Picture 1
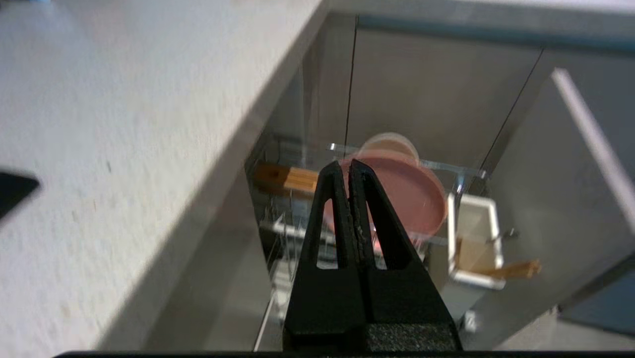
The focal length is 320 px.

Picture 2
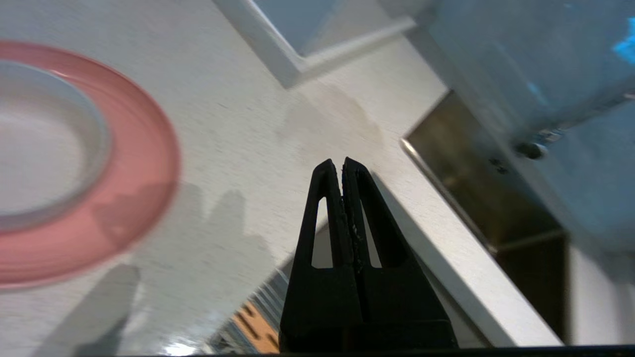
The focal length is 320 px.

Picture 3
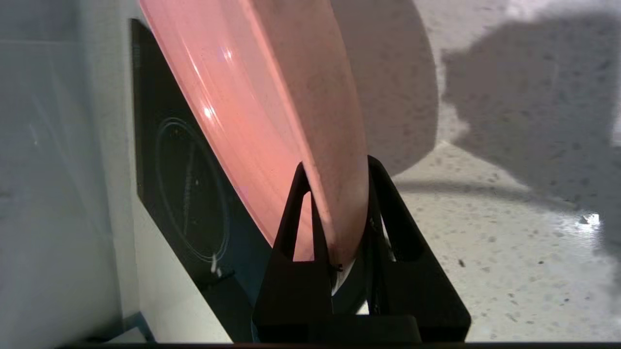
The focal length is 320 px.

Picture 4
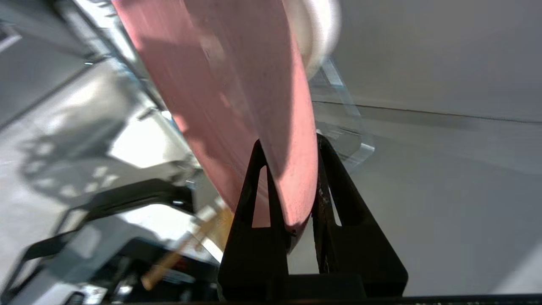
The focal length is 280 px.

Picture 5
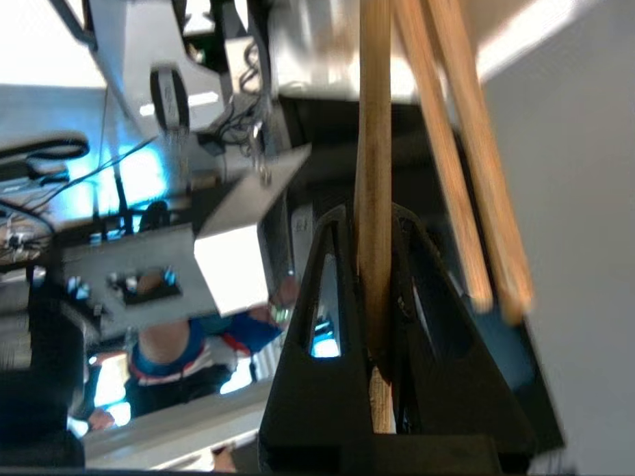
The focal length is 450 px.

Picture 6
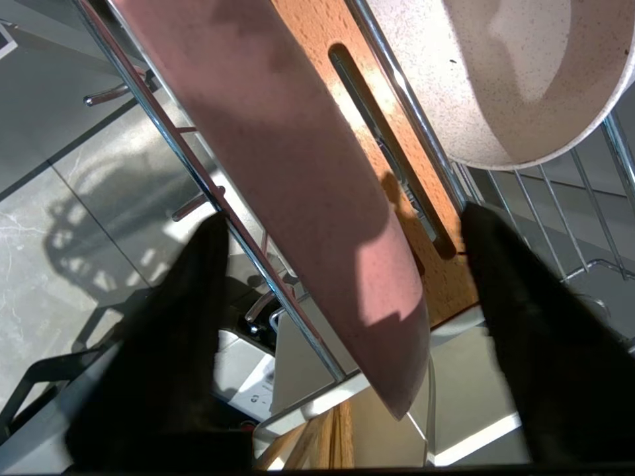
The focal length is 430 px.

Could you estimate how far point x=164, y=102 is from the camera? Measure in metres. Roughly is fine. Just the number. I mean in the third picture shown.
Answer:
0.41
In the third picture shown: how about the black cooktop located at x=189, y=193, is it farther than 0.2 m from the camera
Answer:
yes
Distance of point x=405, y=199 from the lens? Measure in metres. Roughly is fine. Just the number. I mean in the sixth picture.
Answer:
0.19
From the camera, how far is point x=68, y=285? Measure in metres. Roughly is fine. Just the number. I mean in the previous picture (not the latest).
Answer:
0.36
